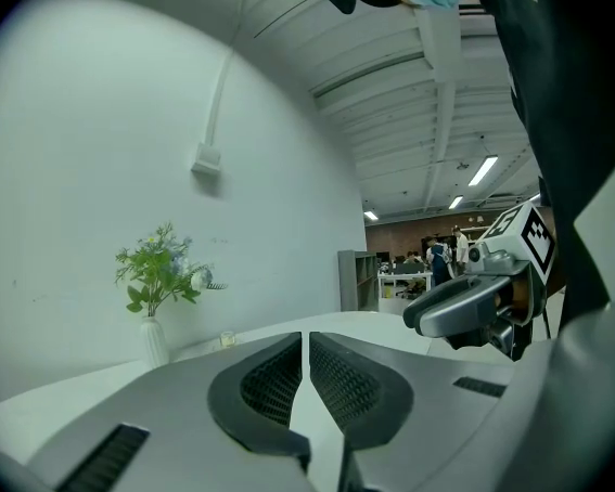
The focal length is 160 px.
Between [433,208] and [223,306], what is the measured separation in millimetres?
5883

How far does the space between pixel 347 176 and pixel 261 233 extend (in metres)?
1.609

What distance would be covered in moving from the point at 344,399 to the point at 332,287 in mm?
1209

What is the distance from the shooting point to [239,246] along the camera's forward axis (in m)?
0.597

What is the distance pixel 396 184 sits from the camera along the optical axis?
150.49 inches

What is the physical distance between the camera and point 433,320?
0.114 meters

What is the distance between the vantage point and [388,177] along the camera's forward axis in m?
3.456

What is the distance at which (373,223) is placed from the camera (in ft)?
15.760

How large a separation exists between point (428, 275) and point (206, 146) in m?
4.558

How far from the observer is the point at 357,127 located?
6.755ft

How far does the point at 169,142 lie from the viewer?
1.277ft

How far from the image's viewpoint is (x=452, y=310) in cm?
10.7

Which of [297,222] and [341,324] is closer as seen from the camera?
[341,324]

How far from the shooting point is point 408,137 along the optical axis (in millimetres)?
2186

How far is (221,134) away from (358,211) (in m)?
1.876

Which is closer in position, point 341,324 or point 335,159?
point 341,324

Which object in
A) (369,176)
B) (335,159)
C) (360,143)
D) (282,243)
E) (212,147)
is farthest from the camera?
(369,176)

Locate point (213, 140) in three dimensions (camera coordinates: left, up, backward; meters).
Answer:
(0.359, 0.411, -0.520)

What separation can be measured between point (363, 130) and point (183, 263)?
2.769 meters

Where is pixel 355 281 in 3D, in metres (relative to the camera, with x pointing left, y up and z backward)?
(-0.390, -0.286, -1.288)

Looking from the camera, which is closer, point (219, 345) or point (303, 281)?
point (219, 345)

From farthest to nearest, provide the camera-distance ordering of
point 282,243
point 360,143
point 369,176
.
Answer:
1. point 369,176
2. point 360,143
3. point 282,243

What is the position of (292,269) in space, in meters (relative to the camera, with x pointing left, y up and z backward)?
(0.080, -0.122, -0.847)
